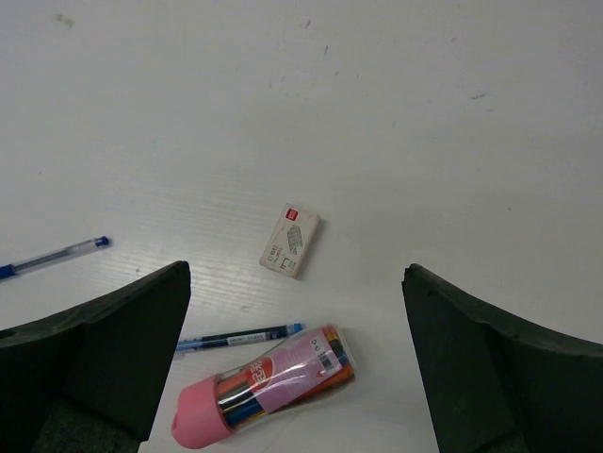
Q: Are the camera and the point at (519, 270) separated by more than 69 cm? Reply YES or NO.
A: NO
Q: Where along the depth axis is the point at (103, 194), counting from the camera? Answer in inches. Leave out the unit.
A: 13
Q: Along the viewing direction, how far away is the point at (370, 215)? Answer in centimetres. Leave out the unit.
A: 31
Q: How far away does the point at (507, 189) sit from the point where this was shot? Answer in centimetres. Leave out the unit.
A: 31
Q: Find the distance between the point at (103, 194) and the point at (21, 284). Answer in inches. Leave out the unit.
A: 4
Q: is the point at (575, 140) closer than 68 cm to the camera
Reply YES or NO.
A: YES
